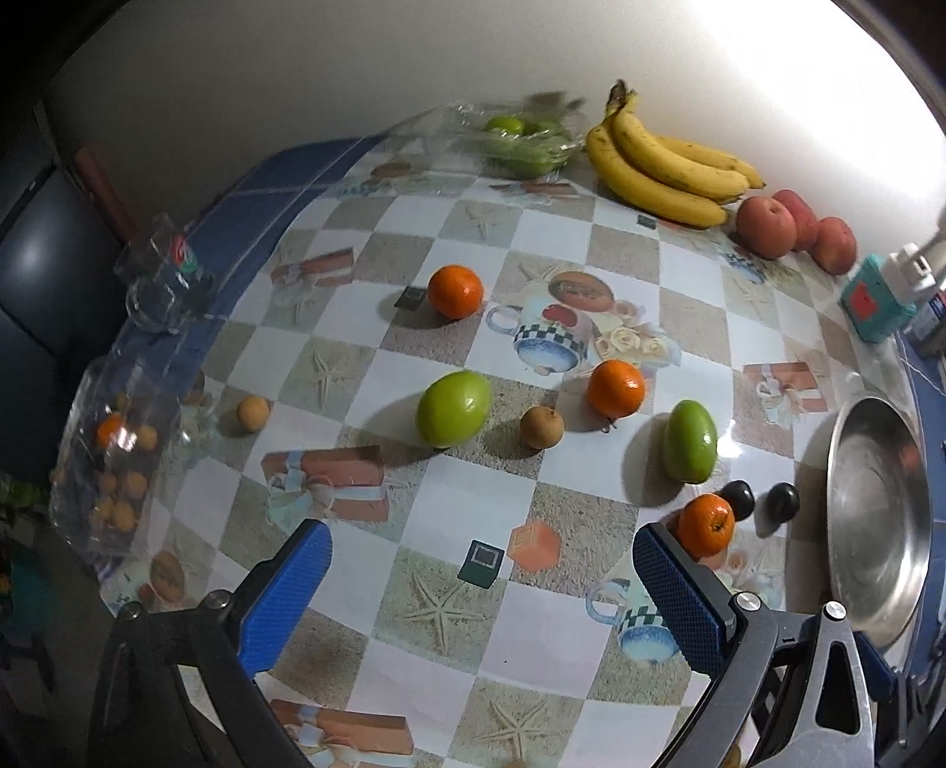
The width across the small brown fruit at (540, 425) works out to 1 inch.
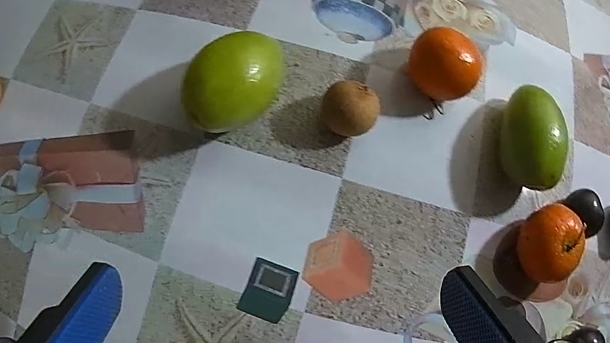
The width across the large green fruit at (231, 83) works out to 2 inches.
